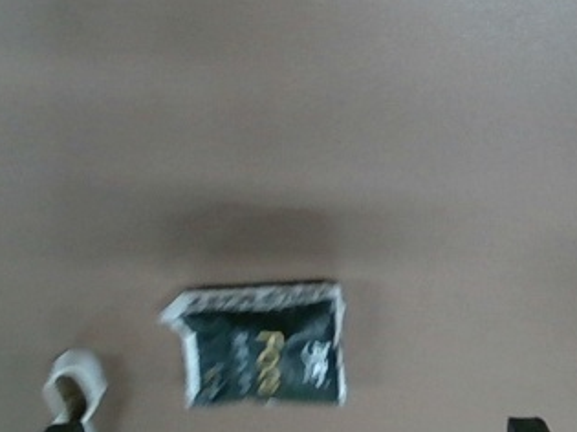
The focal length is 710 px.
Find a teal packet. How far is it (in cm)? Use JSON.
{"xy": [257, 341], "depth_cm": 30.9}
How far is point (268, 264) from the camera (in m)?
0.332
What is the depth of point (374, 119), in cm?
31.2
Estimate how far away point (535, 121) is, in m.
0.311
